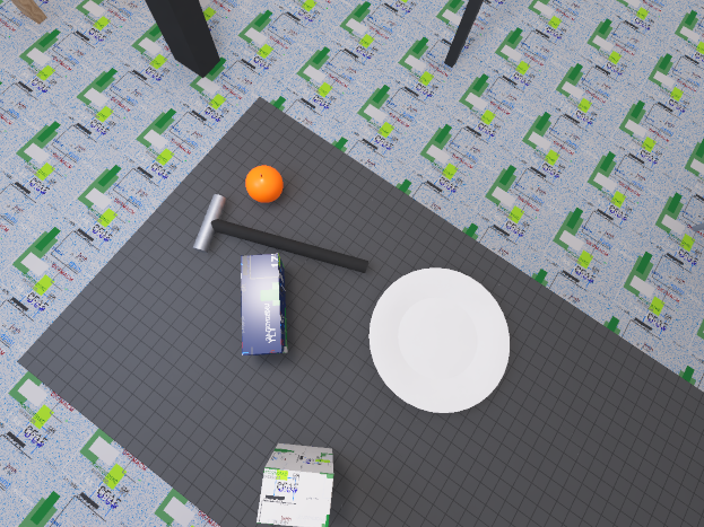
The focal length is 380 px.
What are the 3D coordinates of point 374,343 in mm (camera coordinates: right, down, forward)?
(41, 143, 685)

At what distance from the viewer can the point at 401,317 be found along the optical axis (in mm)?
710

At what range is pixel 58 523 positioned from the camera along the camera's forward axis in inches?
52.16

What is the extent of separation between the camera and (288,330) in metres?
0.70

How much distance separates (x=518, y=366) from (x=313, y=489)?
0.42 metres

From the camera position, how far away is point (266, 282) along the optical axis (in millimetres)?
622

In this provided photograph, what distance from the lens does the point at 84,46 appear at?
176.8 centimetres

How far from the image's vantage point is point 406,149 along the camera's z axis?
5.736 ft

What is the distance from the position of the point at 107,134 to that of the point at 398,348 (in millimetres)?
1677

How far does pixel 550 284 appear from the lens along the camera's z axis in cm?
164.0

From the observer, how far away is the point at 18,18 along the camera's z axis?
5.846 ft

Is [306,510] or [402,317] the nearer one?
[306,510]

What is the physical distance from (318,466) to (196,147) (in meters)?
1.54

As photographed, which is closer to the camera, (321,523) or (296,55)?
(321,523)

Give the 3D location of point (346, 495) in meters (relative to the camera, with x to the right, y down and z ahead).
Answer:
(-0.009, 0.387, 0.640)

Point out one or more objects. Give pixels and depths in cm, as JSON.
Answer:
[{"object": "box", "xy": [297, 486], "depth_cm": 50.5}, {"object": "hammer", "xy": [267, 239], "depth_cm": 70.8}, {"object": "plate", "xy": [439, 340], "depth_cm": 70.6}]

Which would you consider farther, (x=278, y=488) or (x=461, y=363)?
(x=461, y=363)

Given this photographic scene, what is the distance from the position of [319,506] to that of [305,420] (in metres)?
0.17
